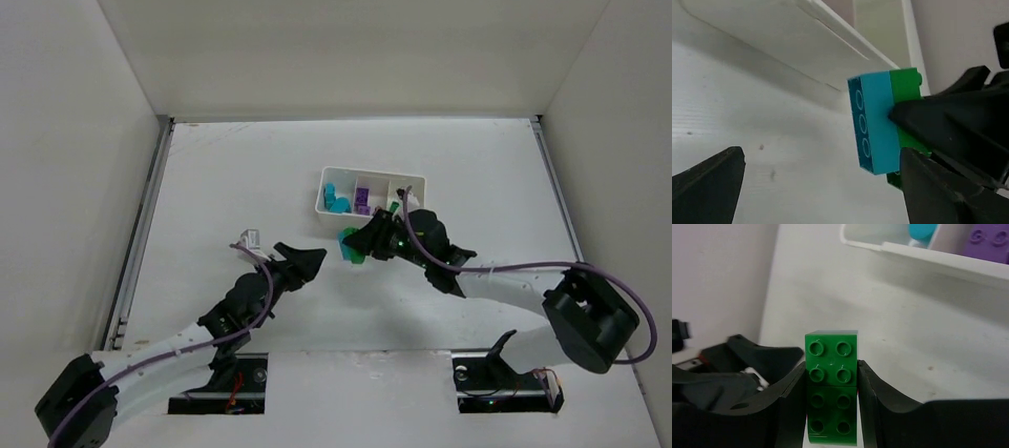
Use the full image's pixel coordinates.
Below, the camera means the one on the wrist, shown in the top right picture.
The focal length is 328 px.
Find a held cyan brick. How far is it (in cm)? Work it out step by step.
Position in the image: (872, 118)
Edge pixels: (883, 71), (897, 171)
Size in pixels = √((897 - 883)² + (171 - 71)²) = 101 px
Physical size ≈ 6.4 cm
Depth = focal length × physical size / size in pixels = 328 × 6.4 / 101 = 20.8 cm
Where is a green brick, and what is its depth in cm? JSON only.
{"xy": [906, 85], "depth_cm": 21.0}
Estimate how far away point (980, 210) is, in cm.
7.6
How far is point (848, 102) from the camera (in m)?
0.44
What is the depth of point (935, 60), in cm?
83.9
